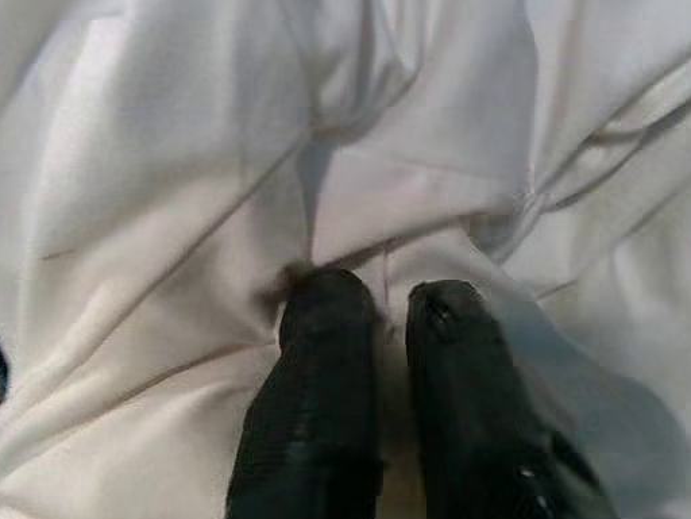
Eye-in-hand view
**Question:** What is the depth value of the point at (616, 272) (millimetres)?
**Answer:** 125

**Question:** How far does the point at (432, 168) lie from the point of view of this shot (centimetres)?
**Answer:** 9.7

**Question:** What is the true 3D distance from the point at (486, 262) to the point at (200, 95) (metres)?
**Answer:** 0.060

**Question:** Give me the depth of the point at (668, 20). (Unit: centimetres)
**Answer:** 10.1

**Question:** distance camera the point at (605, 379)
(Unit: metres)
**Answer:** 0.111

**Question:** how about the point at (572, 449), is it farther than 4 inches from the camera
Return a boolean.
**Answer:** false

